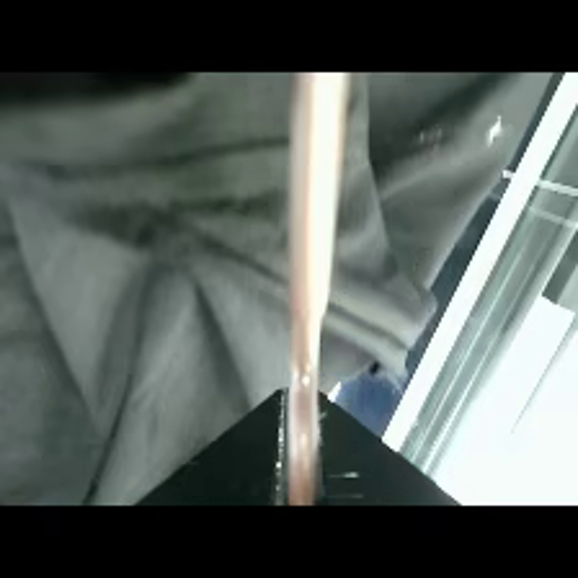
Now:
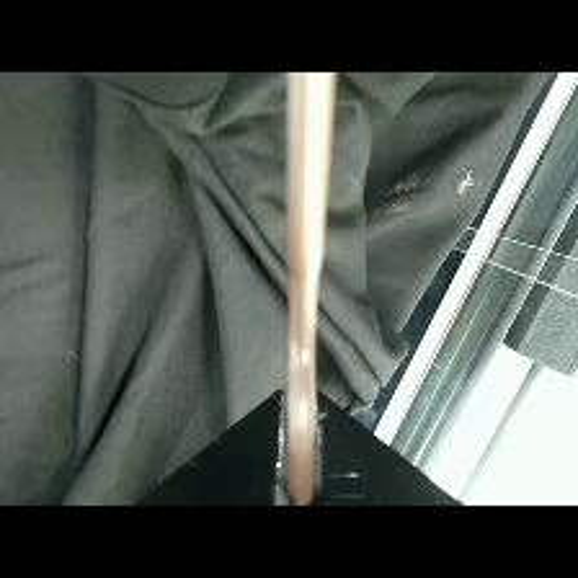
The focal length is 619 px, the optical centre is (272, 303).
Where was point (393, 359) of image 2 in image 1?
[417, 326]
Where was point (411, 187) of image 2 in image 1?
[435, 137]
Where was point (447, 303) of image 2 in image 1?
[481, 254]
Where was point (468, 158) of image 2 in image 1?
[496, 103]
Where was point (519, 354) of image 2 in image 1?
[560, 307]
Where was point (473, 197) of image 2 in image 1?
[503, 145]
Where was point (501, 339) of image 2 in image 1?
[540, 292]
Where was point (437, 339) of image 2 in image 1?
[471, 291]
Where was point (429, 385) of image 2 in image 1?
[463, 341]
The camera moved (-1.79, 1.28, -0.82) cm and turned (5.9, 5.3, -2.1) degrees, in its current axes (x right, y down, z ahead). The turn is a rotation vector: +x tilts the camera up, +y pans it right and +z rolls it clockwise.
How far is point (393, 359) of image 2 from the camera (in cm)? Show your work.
Same point in image 1: (417, 326)
Lens distortion: small
Corrected for the turn = (417, 326) rotated by (-5.9, -5.3, 2.1) degrees = (357, 394)
Disparity in x = 357 − 393 = -36 px
Pixels from centre = 357 − 272 = 85 px
Depth = (focal length × move right − pixels from centre × move ahead) / disparity = (619 × (-1.79) − 85 × (-0.82)) / (-36) = (-1108.01 − (-69.7)) / (-36) = -1038.31 / (-36) = 28.8 cm
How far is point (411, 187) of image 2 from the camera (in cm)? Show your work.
Same point in image 1: (435, 137)
Lens distortion: small
Corrected for the turn = (435, 137) rotated by (-5.9, -5.3, 2.1) degrees = (377, 211)
Disparity in x = 377 − 411 = -34 px
Pixels from centre = 377 − 272 = 105 px
Depth = (focal length × move right − pixels from centre × move ahead) / disparity = (619 × (-1.79) − 105 × (-0.82)) / (-34) = (-1108.01 − (-86.1)) / (-34) = -1021.91 / (-34) = 30.1 cm
